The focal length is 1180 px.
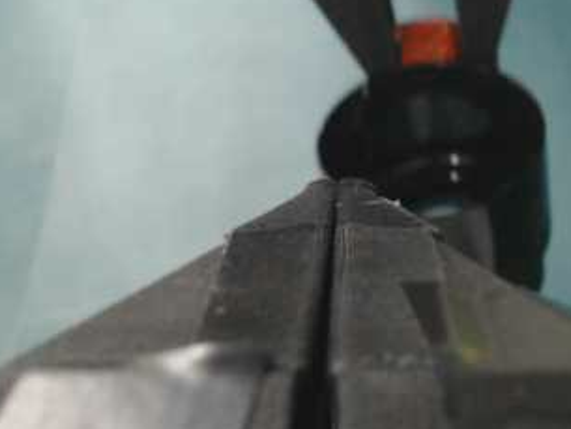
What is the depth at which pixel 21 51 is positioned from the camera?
707mm

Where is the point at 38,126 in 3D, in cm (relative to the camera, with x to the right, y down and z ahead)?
(-13.2, -4.7, 64.5)

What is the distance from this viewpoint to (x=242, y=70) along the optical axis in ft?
2.11

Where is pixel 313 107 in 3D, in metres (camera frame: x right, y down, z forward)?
(0.015, -0.055, 0.605)

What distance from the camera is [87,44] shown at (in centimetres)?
69.8

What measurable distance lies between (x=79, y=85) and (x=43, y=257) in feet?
0.46

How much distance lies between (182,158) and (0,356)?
0.457ft

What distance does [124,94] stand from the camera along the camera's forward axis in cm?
65.0

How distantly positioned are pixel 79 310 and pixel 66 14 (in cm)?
26.4

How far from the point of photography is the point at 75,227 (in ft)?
1.88

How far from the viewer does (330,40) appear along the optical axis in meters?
0.65

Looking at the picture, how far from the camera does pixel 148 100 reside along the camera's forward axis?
2.102 ft

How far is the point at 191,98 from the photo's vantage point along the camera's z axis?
2.079 feet

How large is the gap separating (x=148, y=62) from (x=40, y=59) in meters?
0.07

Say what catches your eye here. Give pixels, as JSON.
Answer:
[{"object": "holder", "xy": [439, 160]}]
